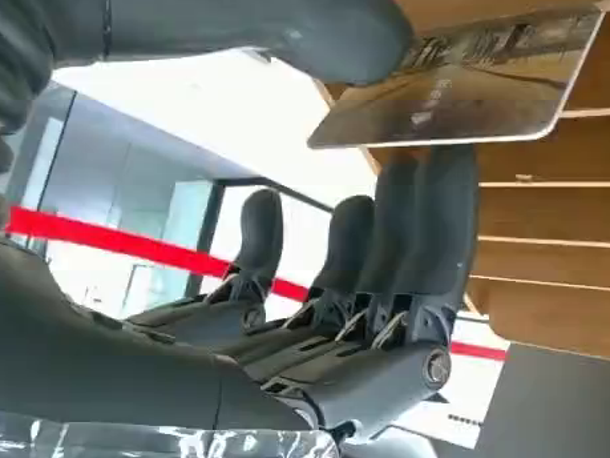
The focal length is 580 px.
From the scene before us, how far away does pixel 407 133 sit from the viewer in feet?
0.363

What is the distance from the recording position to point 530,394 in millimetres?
274

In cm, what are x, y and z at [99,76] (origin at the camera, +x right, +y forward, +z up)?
(-13.9, 42.5, 10.5)

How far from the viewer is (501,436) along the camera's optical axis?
27.1 centimetres

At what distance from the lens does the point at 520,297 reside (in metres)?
0.219

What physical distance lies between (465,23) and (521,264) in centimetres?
10.0

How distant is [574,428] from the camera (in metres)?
0.252

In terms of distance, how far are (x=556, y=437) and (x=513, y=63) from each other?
0.211 m

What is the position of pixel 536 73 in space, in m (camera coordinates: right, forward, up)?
(0.043, 0.102, 0.029)

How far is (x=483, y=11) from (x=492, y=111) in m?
0.034

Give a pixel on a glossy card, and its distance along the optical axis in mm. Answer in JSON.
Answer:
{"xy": [460, 73], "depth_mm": 115}

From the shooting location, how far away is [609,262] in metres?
0.175

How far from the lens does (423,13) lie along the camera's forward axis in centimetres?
13.5

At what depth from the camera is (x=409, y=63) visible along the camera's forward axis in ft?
0.427
